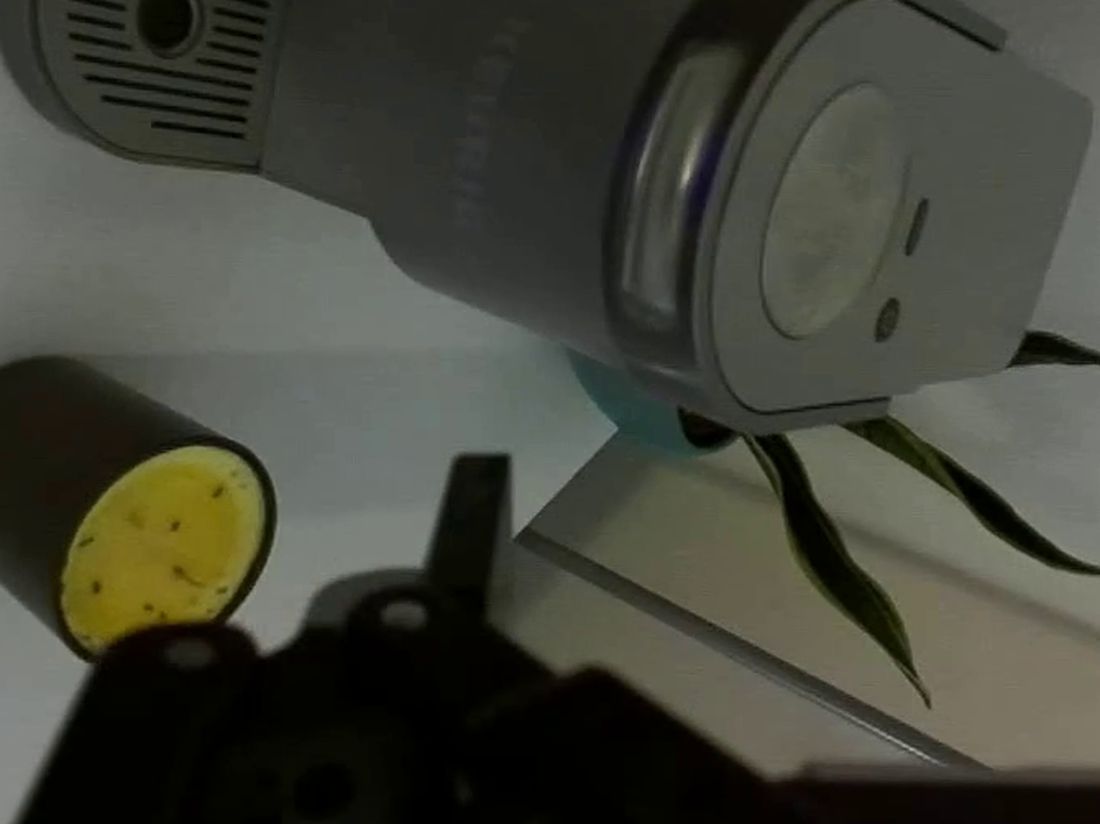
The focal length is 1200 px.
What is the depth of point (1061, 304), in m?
0.932
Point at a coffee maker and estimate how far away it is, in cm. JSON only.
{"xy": [542, 115], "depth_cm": 31.1}
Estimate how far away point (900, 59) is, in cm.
31.0
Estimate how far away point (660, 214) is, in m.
0.288
